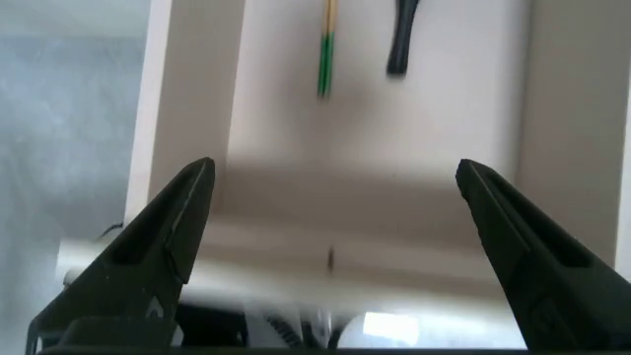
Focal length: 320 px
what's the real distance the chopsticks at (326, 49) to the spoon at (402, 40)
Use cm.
9.0 cm.

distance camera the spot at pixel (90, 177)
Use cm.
91.4 cm.

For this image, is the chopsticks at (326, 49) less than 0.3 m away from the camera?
Nope.

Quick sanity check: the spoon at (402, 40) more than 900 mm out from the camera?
Nope.

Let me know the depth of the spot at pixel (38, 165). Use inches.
37.2 in.

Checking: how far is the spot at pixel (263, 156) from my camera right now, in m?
0.399 m.

